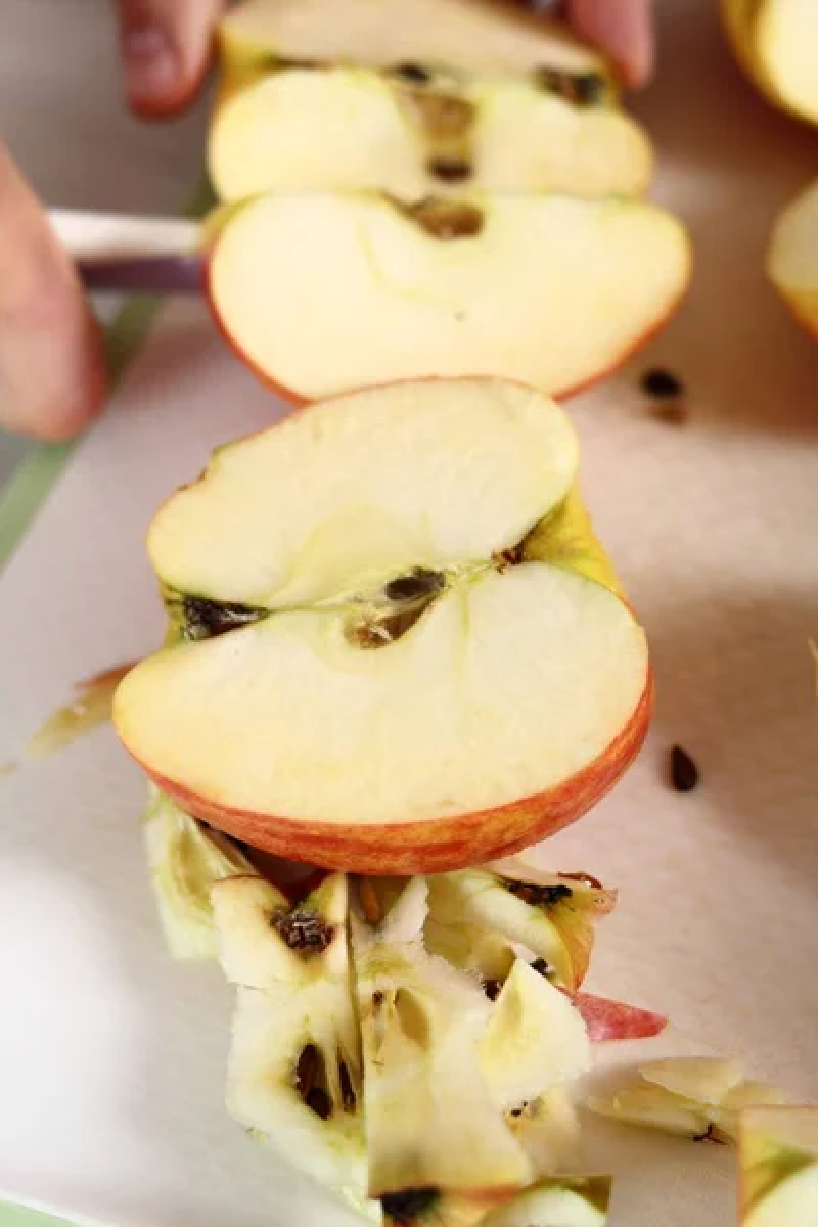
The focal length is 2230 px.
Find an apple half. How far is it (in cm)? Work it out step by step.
Location: (391, 634)
Endpoints: (146, 765), (587, 528)
Span in pixels = sqrt((587 - 146)**2 + (765 - 528)**2) = 501 px
Physical span ~ 6.6 cm
Distance = focal length * physical span / span in pixels = 2230 * 6.6 / 501 = 29.4 cm
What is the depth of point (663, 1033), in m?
0.293
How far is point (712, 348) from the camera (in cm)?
38.1
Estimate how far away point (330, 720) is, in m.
0.286
